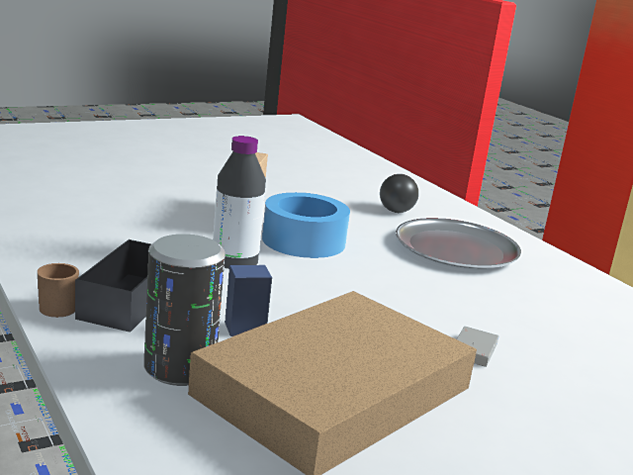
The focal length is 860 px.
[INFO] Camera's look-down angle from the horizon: 21 deg
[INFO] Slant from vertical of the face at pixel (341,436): 0 deg
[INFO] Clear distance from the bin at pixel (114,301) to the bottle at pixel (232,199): 7.6 centimetres
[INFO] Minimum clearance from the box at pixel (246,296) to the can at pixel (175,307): 4.8 centimetres
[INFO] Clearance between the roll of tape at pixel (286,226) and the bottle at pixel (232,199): 3.5 centimetres
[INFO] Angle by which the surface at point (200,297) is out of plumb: 0 deg
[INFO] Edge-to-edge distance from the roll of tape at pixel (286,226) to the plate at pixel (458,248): 6.7 centimetres
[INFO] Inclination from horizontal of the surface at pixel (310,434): 89 deg
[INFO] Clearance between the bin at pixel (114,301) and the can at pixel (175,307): 4.9 centimetres
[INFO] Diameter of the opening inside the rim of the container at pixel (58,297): 3.5 centimetres
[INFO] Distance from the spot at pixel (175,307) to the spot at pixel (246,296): 12.6 centimetres
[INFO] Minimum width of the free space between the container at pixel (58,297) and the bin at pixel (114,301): 0.5 centimetres
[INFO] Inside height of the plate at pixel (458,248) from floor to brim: 1.1 centimetres
